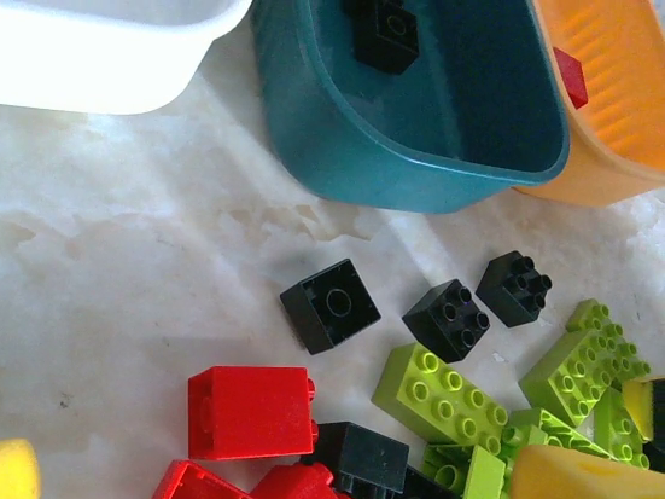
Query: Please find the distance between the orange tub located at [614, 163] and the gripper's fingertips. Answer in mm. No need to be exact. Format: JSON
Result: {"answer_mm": 284}
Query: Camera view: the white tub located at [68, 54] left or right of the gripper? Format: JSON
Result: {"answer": "left"}
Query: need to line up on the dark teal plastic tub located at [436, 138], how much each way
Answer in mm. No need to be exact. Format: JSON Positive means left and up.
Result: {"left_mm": -103, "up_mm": 29}
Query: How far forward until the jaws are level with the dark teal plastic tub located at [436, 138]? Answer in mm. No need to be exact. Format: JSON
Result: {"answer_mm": 247}
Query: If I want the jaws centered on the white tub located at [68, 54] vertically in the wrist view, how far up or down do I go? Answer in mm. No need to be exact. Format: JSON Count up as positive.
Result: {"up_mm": 75}
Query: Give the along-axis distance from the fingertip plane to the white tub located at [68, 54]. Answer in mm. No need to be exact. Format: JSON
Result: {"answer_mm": 110}
